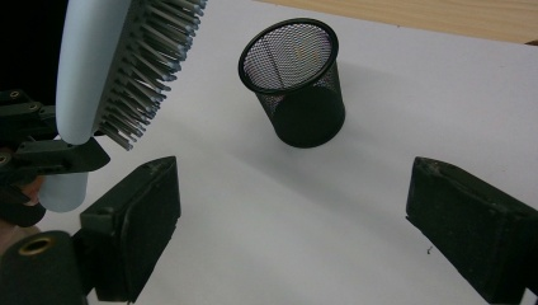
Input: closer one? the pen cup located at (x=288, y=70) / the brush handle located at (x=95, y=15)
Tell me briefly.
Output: Going with the brush handle.
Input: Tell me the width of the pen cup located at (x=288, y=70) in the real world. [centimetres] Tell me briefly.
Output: About 8.0 centimeters.
